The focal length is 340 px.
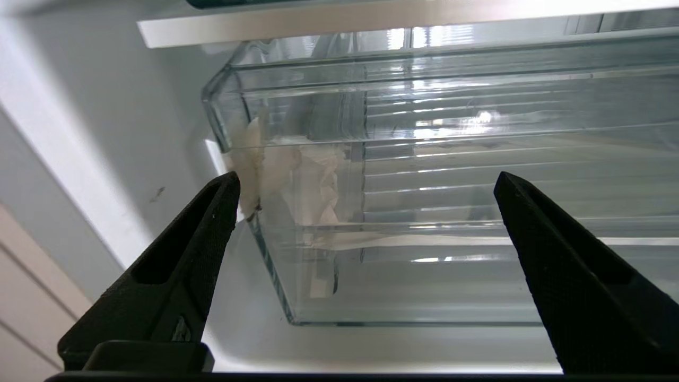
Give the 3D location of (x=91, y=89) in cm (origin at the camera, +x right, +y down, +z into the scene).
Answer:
(-8.7, -3.6, 11.9)

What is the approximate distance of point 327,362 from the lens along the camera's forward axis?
0.620 ft

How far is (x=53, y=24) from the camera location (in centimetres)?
10.6

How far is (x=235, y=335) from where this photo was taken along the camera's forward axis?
204 mm

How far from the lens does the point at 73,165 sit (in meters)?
0.12

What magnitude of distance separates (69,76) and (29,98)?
0.01 meters

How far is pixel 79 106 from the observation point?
11.7 centimetres

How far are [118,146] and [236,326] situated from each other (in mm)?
128

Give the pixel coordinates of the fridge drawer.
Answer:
(403, 223)

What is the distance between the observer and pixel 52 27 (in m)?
0.11

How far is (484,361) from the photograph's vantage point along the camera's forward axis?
7.02 inches

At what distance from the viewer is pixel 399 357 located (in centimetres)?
18.5

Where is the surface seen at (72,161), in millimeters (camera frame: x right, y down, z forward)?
(-97, -11, 124)
